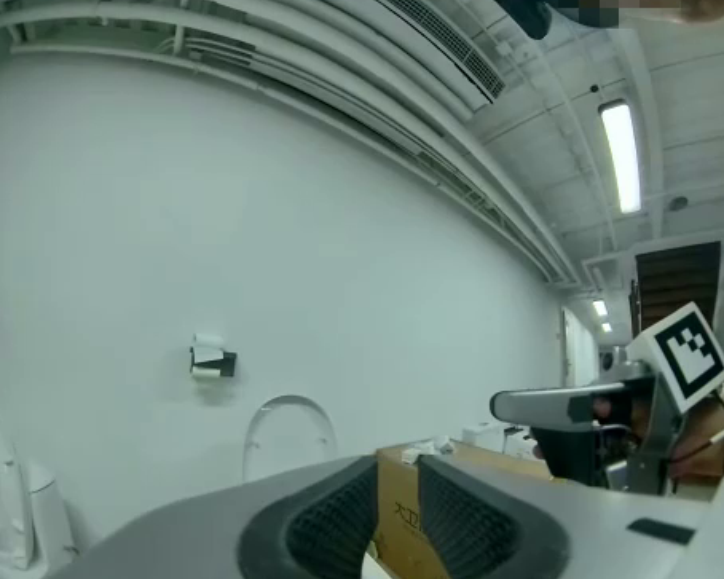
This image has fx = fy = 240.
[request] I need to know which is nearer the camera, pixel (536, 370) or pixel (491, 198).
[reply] pixel (491, 198)
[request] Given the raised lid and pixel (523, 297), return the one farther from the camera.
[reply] pixel (523, 297)
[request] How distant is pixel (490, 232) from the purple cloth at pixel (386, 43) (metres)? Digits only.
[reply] Purple cloth not visible
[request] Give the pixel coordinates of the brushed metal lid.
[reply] Brushed metal lid not visible
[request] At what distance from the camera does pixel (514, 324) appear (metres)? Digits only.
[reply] 2.19
